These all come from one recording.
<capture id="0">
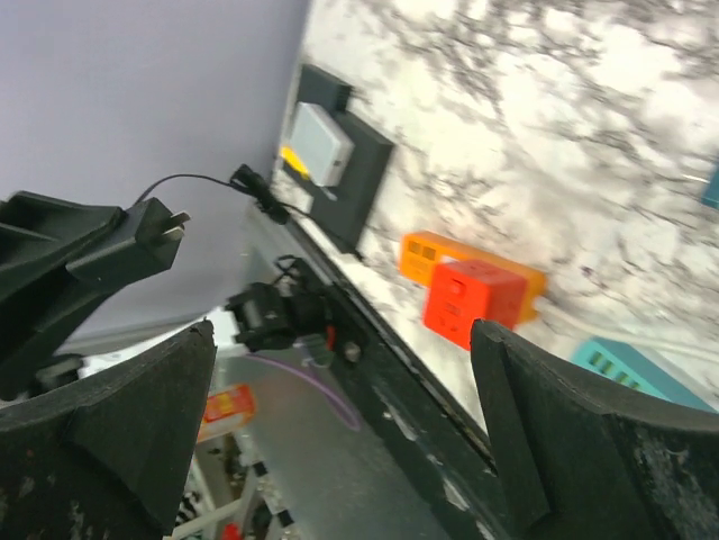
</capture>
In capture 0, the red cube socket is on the right.
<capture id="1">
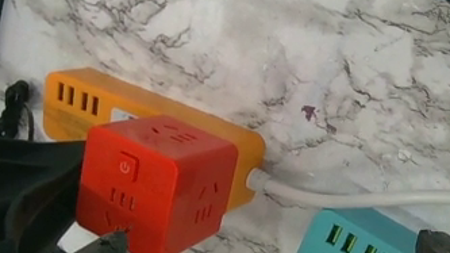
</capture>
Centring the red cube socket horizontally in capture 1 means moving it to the right.
